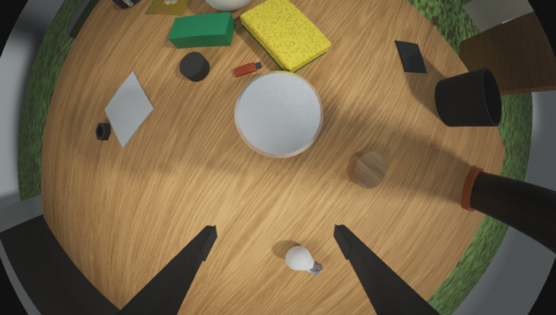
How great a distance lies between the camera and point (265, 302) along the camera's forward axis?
0.228 metres

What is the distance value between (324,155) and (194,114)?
0.158 m

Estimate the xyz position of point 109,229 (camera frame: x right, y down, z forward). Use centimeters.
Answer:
(-29.9, 12.8, 21.1)

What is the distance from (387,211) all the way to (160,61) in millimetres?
370

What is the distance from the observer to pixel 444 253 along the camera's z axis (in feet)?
0.765

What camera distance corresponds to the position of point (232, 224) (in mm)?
211

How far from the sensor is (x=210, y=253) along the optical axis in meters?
0.216

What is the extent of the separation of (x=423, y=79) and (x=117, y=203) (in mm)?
507

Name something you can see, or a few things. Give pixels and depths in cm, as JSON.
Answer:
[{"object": "plug", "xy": [247, 69], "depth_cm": 18.7}, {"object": "bulb", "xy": [302, 260], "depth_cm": 18.7}, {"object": "sponge", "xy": [285, 34], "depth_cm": 16.5}, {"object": "cap", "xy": [195, 67], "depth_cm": 17.0}, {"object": "can", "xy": [278, 114], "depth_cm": 16.4}, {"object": "cylinder", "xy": [366, 168], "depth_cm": 18.5}]

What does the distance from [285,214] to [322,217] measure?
0.153ft

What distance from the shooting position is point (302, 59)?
0.552 feet

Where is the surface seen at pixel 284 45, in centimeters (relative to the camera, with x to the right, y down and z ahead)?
(0.7, -11.6, 16.6)

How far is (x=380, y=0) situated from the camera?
0.181 m

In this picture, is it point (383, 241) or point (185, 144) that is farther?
point (383, 241)

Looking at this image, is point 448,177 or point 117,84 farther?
point 448,177

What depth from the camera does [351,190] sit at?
0.210m

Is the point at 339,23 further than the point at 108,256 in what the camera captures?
No

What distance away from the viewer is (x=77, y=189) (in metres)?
0.202
